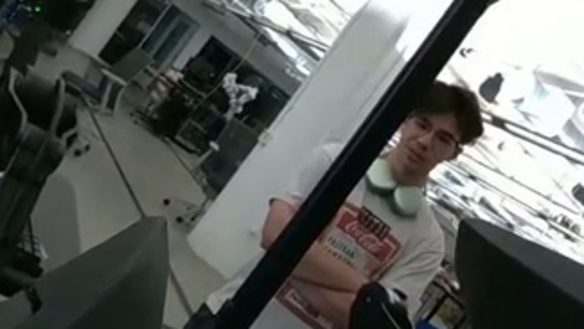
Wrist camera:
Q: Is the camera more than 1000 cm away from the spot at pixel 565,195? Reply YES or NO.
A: NO
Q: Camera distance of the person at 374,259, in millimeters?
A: About 1482 mm from the camera.
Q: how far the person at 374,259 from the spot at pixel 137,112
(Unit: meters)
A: 4.362 m or so.
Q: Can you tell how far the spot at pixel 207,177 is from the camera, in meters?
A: 5.566 m, roughly.
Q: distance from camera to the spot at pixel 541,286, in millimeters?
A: Estimated at 82 mm.
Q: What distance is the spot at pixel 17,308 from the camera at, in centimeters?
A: About 6.9 cm.
